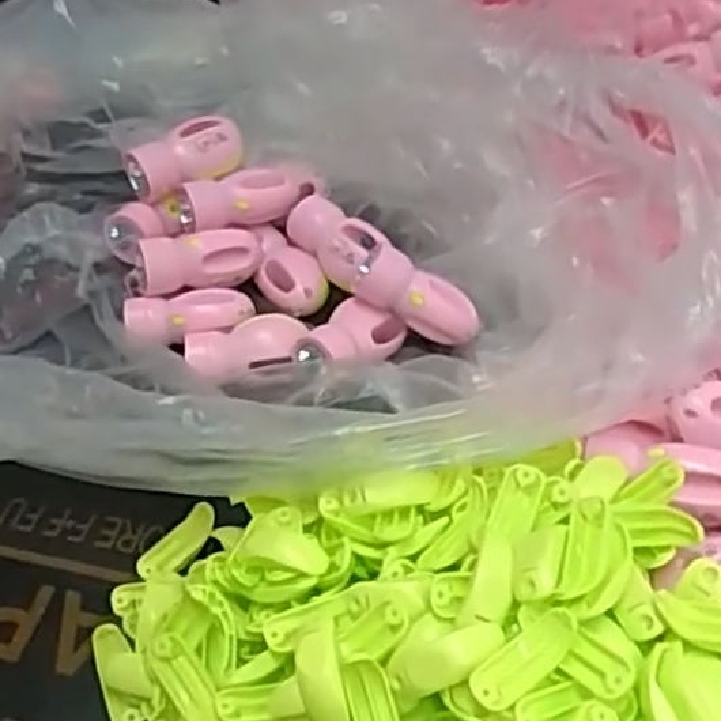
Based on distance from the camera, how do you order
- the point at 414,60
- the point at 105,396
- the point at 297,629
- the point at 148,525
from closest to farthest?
the point at 297,629 < the point at 105,396 < the point at 148,525 < the point at 414,60

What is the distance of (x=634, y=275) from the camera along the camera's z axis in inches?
16.32

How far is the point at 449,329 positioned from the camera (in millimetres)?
469

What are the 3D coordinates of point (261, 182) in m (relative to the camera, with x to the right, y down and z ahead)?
(-0.055, -0.099, 0.514)

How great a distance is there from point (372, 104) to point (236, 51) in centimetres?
8.4

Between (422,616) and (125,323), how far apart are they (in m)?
0.242

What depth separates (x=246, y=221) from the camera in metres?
0.512

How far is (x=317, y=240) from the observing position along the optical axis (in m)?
0.513

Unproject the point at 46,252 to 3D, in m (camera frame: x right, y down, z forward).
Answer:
(-0.171, -0.059, 0.501)

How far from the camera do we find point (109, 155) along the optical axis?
539 mm

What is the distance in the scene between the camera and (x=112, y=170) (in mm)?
550

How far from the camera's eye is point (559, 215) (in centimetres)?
45.3

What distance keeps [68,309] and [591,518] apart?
0.309 meters

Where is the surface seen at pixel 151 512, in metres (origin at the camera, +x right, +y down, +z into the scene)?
(-0.099, 0.072, 0.435)

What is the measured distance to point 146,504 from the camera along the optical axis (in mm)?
435

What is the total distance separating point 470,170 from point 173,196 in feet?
0.538

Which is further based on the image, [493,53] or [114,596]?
[493,53]

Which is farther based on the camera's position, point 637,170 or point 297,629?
point 637,170

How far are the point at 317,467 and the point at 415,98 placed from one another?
0.222 metres

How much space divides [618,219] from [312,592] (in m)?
0.220

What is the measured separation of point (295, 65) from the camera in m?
0.525

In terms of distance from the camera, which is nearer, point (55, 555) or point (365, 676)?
point (365, 676)

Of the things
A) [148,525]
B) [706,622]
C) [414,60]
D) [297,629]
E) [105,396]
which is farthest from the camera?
[414,60]
